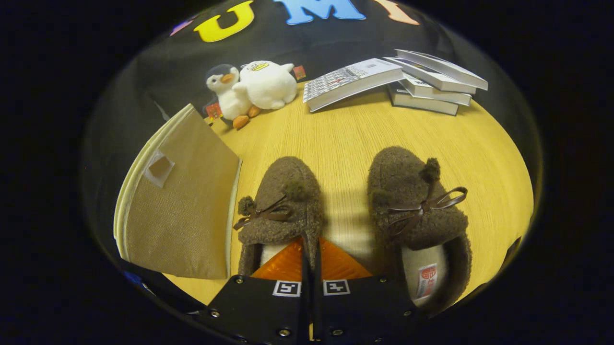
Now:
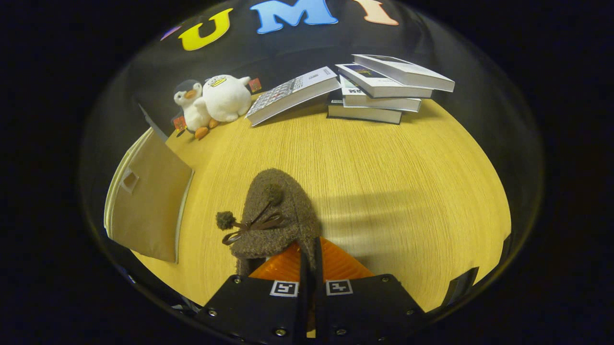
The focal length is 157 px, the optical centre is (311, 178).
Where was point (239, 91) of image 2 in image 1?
[286, 77]
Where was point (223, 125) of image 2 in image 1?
[268, 114]
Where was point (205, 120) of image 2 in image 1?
[245, 108]
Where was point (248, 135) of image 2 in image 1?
[308, 121]
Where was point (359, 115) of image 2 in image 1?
[423, 105]
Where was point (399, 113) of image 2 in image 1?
[456, 106]
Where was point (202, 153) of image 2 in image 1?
[249, 140]
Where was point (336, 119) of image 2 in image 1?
[402, 107]
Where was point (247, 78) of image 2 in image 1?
[291, 65]
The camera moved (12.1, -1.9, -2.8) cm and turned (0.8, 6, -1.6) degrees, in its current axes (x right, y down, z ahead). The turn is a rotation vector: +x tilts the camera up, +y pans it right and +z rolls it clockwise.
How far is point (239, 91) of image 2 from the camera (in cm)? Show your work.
Match in image 1: (286, 77)
Lens distortion: too large to triangulate
Depth by eye ≈ 37.2 cm
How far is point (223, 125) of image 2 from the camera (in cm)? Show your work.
Match in image 1: (268, 114)
Lens distortion: too large to triangulate
Depth by eye ≈ 41.8 cm
